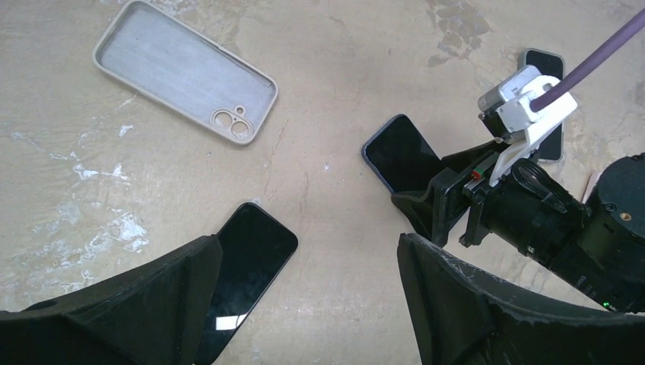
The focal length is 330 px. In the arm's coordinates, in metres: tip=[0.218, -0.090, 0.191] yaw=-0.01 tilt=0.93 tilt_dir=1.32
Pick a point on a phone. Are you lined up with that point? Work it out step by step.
Phone: at (258, 242)
Where the gripper would land if lowered vertically: (261, 222)
Offset right in the picture ~ -0.003 m
Offset up in the picture ~ -0.020 m
Picture right, in the arm's axes = (cos(yaw), sin(yaw)) = (cos(-0.01), sin(-0.01)) = (1.000, -0.010)
Picture up, in the arm's axes = (-sin(yaw), cos(yaw)) = (0.010, 1.000)
Move = offset right * picture right + offset up * picture up = -0.003 * (1.000, -0.010) + (-0.020) * (0.010, 1.000) = (-0.003, -0.020) m
Target = tip + move = (0.218, -0.090) + (-0.003, -0.020) = (0.215, -0.110) m
Distance to move = sqrt((-0.003)**2 + (-0.020)**2) = 0.02022 m
Lined up (within 0.02 m)? 0.02022 >= 0.02, so no
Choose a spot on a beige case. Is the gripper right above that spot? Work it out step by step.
Beige case: at (153, 53)
Where the gripper would land if lowered vertically: (261, 222)
Offset right in the picture ~ -0.102 m
Offset up in the picture ~ 0.155 m
Picture right, in the arm's axes = (cos(yaw), sin(yaw)) = (cos(-0.01), sin(-0.01)) = (1.000, -0.010)
Picture up, in the arm's axes = (-sin(yaw), cos(yaw)) = (0.010, 1.000)
Move = offset right * picture right + offset up * picture up = -0.102 * (1.000, -0.010) + 0.155 * (0.010, 1.000) = (-0.100, 0.156) m
Target = tip + move = (0.218, -0.090) + (-0.100, 0.156) = (0.118, 0.066) m
Distance to move = sqrt((-0.100)**2 + 0.156**2) = 0.185 m
Lined up (within 0.02 m)? 0.185 >= 0.02, so no
